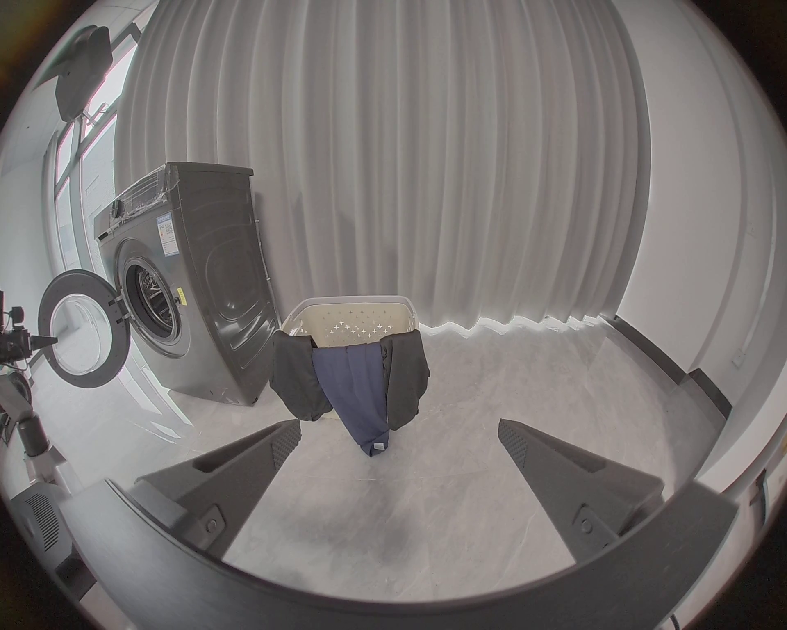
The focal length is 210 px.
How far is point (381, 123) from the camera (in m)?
0.709
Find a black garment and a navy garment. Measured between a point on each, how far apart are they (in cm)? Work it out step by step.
Black garment: pixel (406, 368), depth: about 50.8 cm
Navy garment: pixel (348, 373), depth: about 51.5 cm
Offset in the image plane: about 14.2 cm
Depth offset = 51.5 - 50.8 = 0.7 cm
Distance = sqrt(offset in the image plane^2 + depth offset^2) = sqrt(14.2^2 + 0.7^2) = 14.2 cm
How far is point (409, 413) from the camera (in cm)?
53.9
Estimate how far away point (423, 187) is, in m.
0.859
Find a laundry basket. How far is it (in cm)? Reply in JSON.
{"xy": [351, 320], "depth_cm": 76.4}
